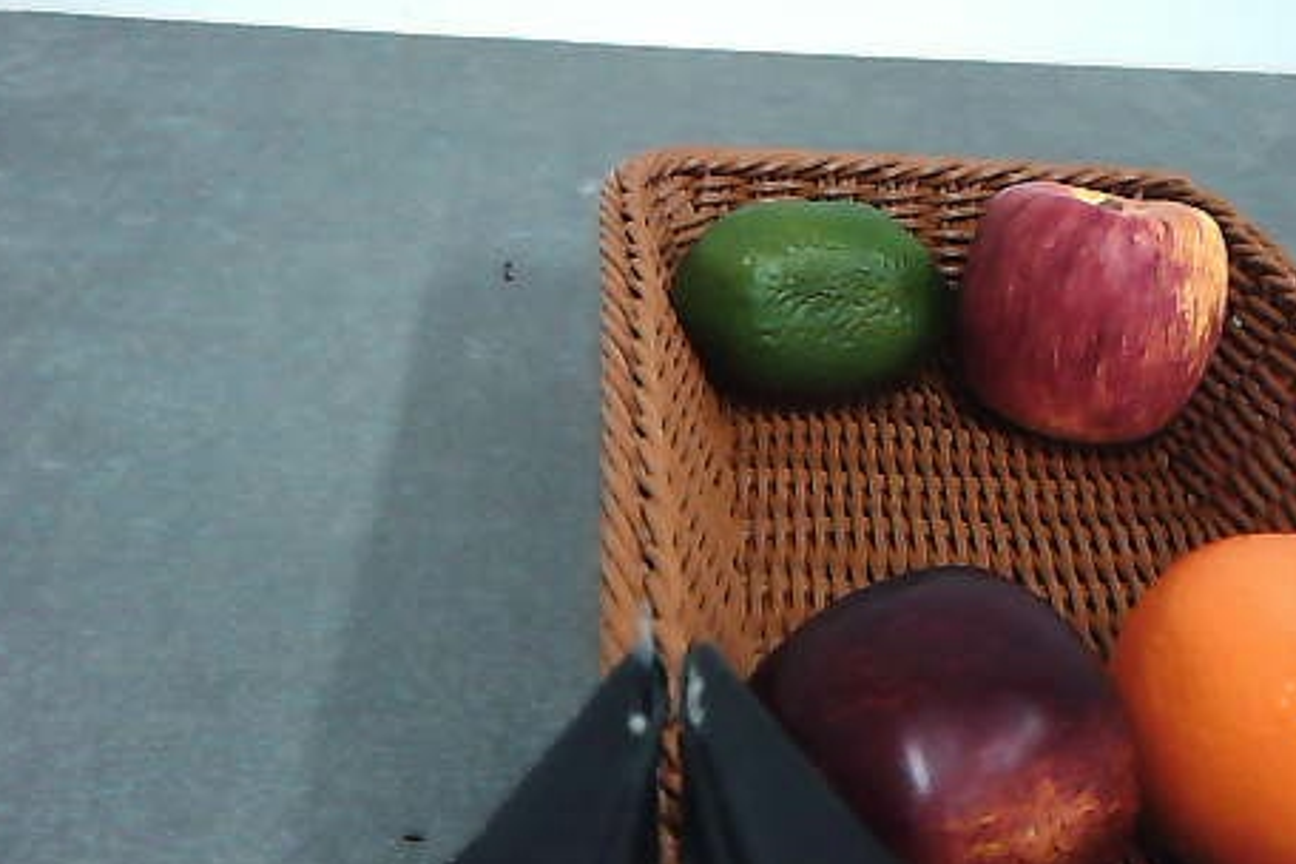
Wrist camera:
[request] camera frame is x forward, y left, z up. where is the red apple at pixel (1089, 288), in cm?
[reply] (33.8, -10.7, 2.4)
